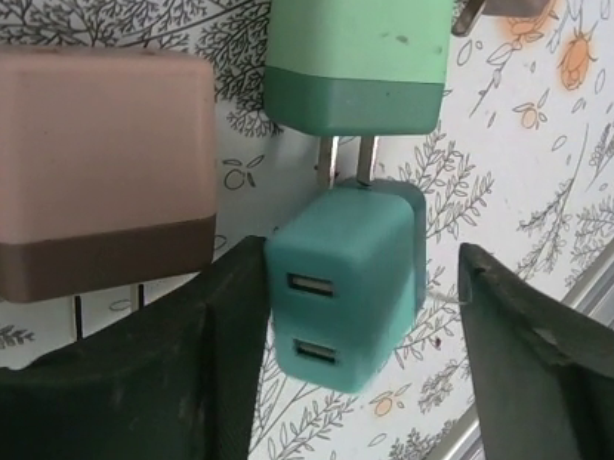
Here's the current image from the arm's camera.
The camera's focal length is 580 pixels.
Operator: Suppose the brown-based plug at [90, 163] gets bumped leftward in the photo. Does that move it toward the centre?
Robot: no
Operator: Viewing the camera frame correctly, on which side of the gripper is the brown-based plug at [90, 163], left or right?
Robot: left
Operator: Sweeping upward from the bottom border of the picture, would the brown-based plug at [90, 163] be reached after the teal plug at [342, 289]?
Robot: yes
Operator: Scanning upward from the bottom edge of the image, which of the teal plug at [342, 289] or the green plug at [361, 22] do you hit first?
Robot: the teal plug
